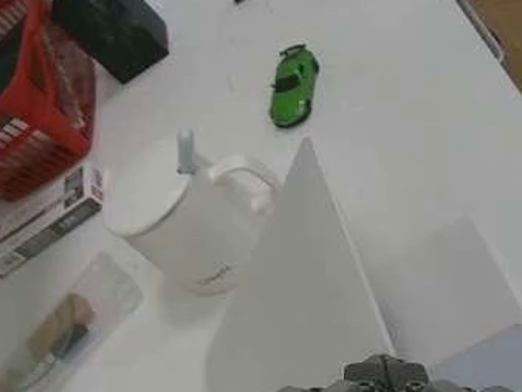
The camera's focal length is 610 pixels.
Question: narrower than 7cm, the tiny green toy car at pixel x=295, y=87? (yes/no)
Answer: Yes

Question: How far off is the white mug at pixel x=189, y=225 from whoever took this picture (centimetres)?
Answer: I'd estimate 42.4cm.

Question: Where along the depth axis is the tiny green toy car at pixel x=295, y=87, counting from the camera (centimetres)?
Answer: 53.2cm.

